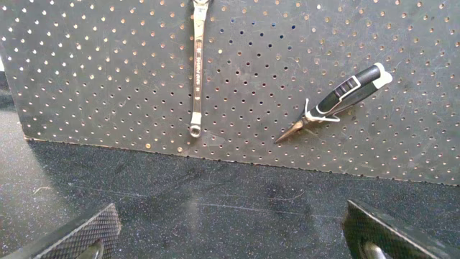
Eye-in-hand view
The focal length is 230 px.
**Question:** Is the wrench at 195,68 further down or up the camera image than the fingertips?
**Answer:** Up.

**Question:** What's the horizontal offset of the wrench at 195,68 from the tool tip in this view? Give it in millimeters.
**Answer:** Left 56 mm.

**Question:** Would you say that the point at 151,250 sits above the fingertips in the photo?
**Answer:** No.

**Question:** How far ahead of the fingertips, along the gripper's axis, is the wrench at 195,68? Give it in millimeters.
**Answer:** Approx. 245 mm.

